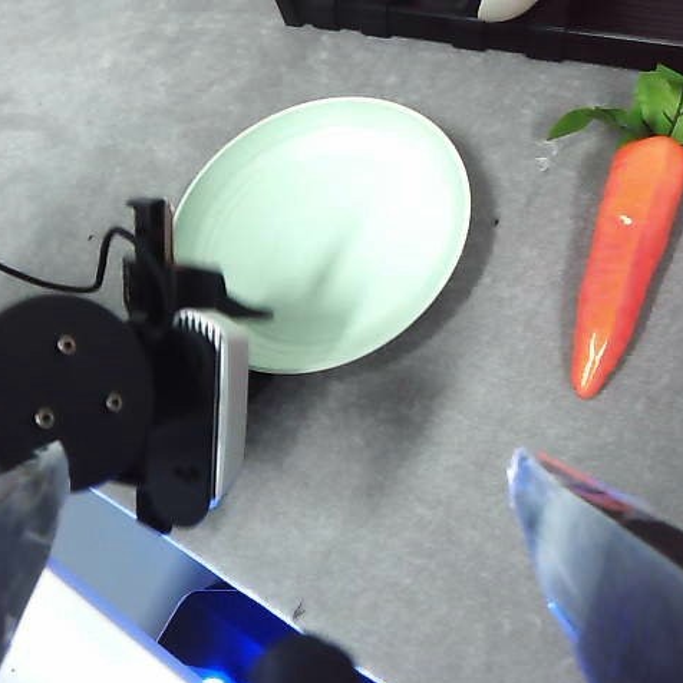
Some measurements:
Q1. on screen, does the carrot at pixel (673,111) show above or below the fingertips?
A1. Above

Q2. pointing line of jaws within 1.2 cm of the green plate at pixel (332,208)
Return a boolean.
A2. False

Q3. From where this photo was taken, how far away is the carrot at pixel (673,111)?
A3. 34.7 cm

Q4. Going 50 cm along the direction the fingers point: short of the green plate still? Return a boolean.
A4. False

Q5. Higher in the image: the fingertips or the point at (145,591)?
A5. The fingertips

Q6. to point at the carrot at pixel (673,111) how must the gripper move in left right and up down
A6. Right: 20.3 cm; up: 6.2 cm

